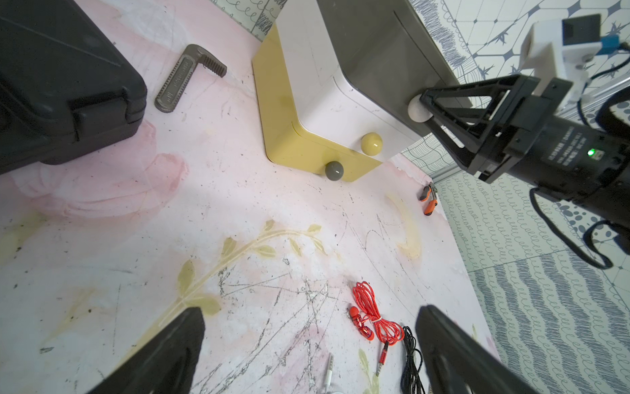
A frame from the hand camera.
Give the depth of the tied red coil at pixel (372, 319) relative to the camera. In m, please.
Around 0.321 metres.
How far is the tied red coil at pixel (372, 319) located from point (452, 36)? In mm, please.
Looks like 553 millimetres.
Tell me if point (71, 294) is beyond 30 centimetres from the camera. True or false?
False.
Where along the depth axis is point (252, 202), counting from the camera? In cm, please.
Depth: 26.8 centimetres.
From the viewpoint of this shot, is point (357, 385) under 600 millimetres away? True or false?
True.
